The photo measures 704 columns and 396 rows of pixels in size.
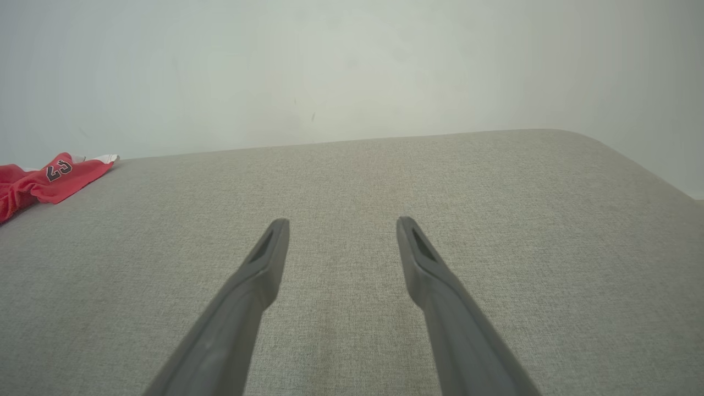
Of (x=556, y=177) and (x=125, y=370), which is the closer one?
(x=125, y=370)

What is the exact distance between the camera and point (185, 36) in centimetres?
52.2

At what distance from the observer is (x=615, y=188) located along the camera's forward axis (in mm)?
286

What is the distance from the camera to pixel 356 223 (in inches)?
10.46

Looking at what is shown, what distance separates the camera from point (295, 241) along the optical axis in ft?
0.83

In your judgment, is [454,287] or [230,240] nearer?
[454,287]

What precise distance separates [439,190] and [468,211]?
45 mm

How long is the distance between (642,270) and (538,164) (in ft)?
0.56

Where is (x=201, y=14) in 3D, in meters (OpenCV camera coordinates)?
(-0.298, -0.397, 0.501)

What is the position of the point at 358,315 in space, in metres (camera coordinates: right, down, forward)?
(0.003, 0.071, 0.194)

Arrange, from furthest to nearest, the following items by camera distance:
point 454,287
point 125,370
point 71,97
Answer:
point 71,97 → point 125,370 → point 454,287

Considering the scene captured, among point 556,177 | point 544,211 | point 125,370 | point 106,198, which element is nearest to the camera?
point 125,370

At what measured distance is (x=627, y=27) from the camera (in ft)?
1.53

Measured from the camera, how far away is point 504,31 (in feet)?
1.61

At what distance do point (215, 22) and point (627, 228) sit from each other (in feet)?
2.33

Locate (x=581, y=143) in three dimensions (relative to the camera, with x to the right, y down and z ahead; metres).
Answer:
(0.349, -0.116, 0.400)

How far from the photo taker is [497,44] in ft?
1.65

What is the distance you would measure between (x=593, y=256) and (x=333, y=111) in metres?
0.52

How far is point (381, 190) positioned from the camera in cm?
30.5

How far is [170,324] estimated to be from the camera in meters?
0.20

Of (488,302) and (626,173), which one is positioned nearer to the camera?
(488,302)

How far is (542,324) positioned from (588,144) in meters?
0.36

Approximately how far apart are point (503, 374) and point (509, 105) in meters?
0.65
